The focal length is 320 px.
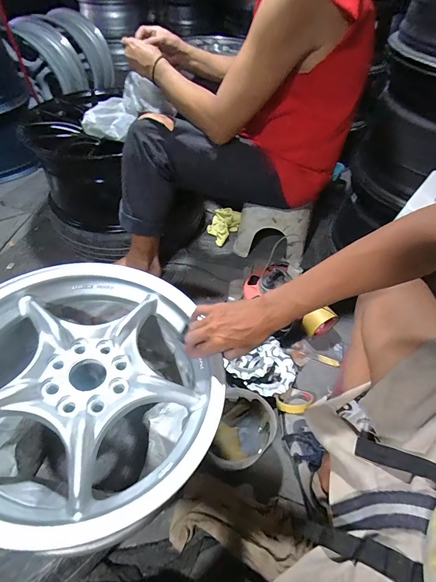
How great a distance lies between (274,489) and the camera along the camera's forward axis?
0.672m

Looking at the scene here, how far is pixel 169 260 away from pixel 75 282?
52.1 centimetres

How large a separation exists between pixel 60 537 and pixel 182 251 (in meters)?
0.866

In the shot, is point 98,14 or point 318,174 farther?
point 98,14

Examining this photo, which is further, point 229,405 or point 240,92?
point 229,405

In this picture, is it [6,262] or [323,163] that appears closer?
[323,163]

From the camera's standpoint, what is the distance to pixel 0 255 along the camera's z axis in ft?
3.523

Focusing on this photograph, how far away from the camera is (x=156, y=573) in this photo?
0.568 m

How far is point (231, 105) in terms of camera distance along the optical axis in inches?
26.22

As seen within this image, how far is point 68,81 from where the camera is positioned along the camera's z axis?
1.441 meters

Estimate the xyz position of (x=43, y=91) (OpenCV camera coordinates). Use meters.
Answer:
(-0.780, -0.891, 1.412)

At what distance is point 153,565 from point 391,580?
457 millimetres

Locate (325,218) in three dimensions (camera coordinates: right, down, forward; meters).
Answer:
(0.407, -0.274, 1.197)

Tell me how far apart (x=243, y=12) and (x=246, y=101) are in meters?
0.650

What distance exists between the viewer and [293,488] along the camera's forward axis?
671mm

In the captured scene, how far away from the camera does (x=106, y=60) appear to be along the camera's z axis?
159.3 cm

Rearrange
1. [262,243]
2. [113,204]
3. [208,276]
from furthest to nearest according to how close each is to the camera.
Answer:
[262,243] > [208,276] > [113,204]

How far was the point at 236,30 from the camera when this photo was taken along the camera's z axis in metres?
1.209

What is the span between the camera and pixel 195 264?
106.8 centimetres

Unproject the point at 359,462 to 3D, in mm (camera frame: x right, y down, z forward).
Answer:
(189, 229, 423)

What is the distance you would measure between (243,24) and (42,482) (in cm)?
143.0

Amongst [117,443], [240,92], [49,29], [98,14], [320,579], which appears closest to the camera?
[320,579]

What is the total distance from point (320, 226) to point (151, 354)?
83.1cm
